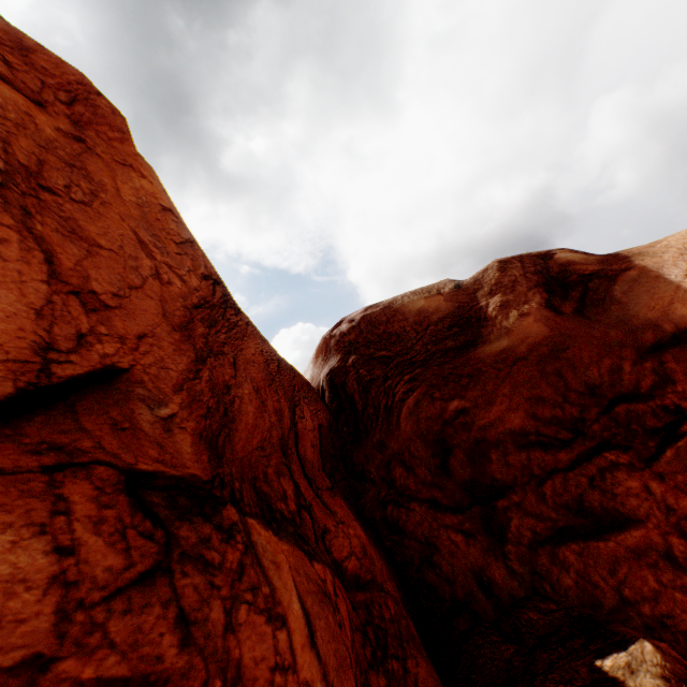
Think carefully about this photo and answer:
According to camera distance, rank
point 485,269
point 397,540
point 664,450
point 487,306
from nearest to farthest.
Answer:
1. point 664,450
2. point 397,540
3. point 487,306
4. point 485,269

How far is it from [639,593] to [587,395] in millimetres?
3898

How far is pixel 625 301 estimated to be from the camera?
936 centimetres

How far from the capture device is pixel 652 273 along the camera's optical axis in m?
9.19

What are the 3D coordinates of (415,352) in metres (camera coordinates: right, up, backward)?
(2.56, -0.32, -12.13)

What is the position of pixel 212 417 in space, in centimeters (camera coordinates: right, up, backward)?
(-234, -131, -611)

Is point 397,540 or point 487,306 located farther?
point 487,306

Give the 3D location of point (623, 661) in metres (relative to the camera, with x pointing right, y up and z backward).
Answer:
(4.31, -4.90, -5.29)

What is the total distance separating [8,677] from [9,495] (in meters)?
1.45

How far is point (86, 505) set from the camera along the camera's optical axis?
3.32 metres

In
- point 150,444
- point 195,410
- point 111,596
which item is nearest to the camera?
point 111,596

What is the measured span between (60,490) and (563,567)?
30.1 feet

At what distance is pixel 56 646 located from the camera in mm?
2346

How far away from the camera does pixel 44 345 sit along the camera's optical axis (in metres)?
4.75

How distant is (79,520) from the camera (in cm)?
316

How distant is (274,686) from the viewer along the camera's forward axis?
3354 millimetres

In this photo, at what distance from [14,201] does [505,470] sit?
10.8m

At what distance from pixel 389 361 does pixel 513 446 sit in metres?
5.05

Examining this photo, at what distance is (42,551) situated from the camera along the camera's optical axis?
2779 millimetres

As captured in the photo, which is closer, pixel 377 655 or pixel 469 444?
pixel 377 655

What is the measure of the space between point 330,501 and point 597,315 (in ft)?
28.8

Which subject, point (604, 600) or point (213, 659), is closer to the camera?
point (213, 659)

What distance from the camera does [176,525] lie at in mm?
3793
